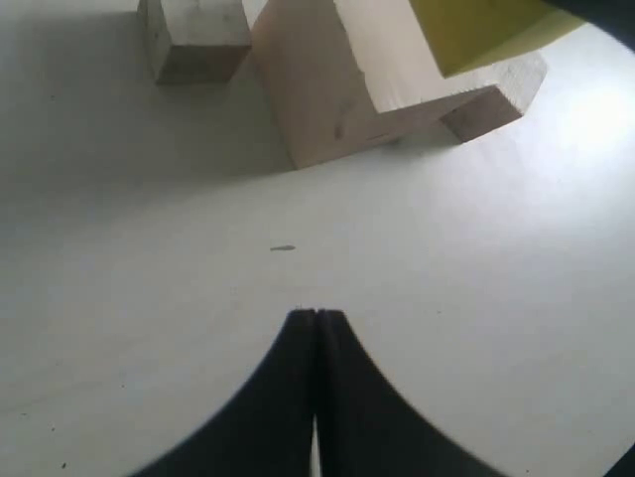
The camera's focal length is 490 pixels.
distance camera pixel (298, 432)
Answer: Approximately 69 mm
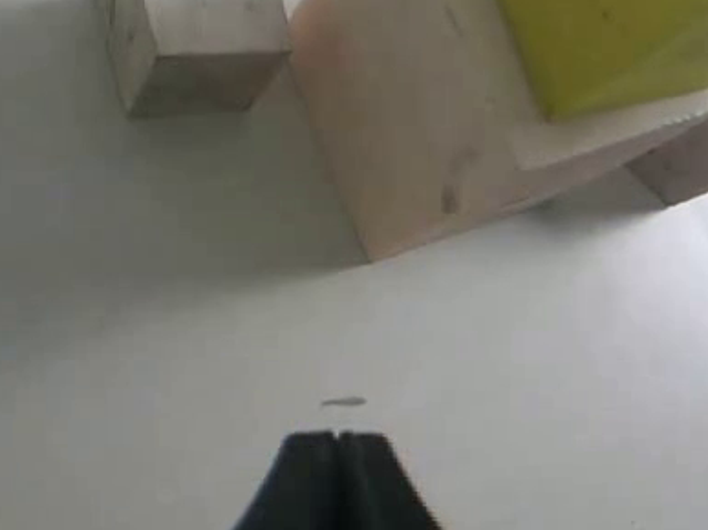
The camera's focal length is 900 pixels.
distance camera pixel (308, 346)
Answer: Approximately 260 mm
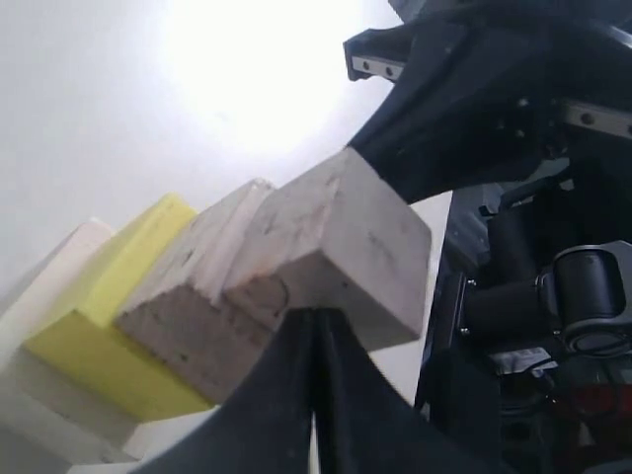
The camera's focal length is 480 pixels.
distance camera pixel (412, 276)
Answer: Approximately 130 mm
